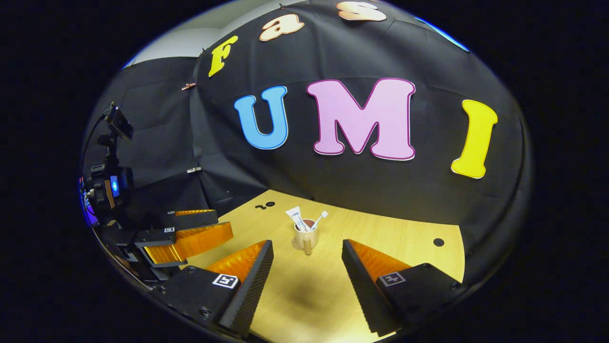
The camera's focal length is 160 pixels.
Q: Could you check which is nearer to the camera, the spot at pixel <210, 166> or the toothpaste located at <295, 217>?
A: the toothpaste located at <295, 217>
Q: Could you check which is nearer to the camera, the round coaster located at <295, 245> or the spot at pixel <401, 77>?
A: the spot at pixel <401, 77>
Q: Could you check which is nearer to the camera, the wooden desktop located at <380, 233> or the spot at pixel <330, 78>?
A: the spot at pixel <330, 78>
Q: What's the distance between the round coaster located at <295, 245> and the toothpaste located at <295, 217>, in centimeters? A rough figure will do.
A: 15 centimeters
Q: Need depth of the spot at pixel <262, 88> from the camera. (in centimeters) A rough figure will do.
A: 54 centimeters
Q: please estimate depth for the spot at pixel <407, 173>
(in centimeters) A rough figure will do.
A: 44 centimeters
